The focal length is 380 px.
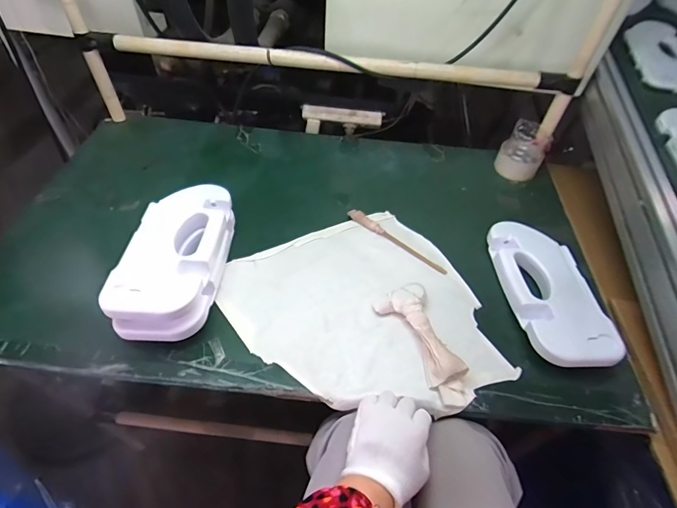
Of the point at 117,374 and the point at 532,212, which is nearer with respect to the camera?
the point at 117,374

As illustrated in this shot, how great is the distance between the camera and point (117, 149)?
2.541 ft

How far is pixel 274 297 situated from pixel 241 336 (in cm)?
7.7

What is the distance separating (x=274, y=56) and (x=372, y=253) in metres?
0.418

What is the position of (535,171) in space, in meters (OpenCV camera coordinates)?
(0.406, -0.169, 0.788)

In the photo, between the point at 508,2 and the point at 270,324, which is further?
the point at 508,2

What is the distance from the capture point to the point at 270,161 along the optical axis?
0.794 meters

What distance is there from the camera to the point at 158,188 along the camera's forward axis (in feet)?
2.400

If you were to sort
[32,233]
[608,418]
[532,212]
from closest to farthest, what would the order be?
[608,418] → [32,233] → [532,212]

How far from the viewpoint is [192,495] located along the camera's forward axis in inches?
41.00

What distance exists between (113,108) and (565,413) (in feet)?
3.282

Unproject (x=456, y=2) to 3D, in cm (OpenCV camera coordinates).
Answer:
(22.5, -48.0, 72.9)

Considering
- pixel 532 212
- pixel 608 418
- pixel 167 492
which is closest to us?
pixel 608 418

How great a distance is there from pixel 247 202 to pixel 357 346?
1.174ft

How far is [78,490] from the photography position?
1.062 meters

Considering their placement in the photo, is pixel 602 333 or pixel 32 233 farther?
pixel 32 233

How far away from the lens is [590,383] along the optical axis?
52.2 cm

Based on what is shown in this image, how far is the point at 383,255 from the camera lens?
0.652 metres

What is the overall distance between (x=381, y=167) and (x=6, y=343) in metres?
0.699

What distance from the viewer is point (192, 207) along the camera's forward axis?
605 mm

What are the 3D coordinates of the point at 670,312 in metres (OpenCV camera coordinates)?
(0.422, 0.075, 0.487)

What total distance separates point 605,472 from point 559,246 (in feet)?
1.125

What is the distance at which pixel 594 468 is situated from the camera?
0.579 meters
